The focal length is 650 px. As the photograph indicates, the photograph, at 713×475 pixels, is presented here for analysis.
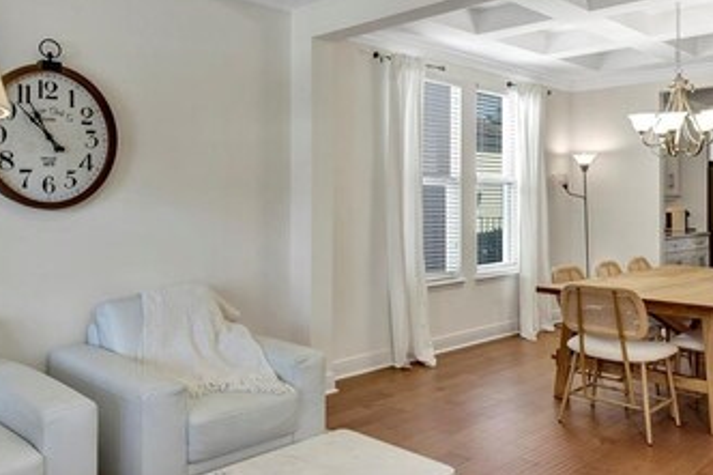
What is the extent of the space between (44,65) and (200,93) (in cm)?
98

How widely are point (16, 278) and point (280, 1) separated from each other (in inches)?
88.7

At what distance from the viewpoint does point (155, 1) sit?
339 centimetres

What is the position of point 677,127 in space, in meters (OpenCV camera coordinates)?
(2.17, -0.78, 4.95)

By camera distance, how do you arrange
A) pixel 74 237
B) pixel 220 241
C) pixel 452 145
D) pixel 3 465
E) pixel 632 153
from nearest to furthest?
pixel 3 465, pixel 74 237, pixel 220 241, pixel 452 145, pixel 632 153

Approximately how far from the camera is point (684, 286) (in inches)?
178

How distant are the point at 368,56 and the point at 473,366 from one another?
2488 mm

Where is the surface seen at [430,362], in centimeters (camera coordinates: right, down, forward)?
(53, 94, 524)

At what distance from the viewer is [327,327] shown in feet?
14.1

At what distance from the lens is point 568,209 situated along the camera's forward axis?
732cm

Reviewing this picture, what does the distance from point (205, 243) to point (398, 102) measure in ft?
6.76

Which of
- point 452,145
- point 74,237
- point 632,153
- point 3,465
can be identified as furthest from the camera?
point 632,153

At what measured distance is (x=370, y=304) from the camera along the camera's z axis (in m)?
5.02

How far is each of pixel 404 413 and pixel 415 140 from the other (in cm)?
209

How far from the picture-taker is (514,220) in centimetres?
650

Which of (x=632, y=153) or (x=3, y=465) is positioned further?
(x=632, y=153)

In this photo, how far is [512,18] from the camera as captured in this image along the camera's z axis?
495cm

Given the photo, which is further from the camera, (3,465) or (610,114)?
(610,114)

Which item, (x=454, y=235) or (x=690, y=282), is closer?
(x=690, y=282)

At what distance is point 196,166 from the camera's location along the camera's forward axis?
3675mm

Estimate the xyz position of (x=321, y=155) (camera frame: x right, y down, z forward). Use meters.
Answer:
(-0.24, -0.53, 4.19)

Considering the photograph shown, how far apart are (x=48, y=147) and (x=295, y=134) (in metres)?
1.67

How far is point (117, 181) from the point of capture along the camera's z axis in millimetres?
3279
